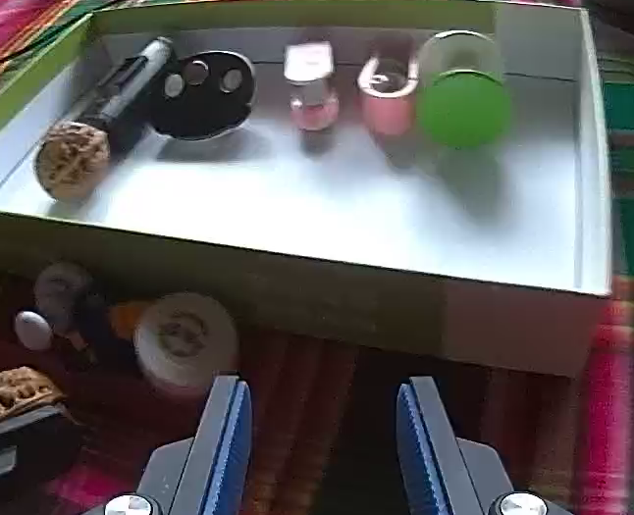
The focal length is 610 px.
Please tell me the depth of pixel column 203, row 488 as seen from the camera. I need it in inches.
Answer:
3.3 inches
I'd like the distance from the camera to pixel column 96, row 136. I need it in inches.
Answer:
8.6 inches
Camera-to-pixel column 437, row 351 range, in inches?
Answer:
6.2 inches
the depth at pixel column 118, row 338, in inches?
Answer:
6.3 inches
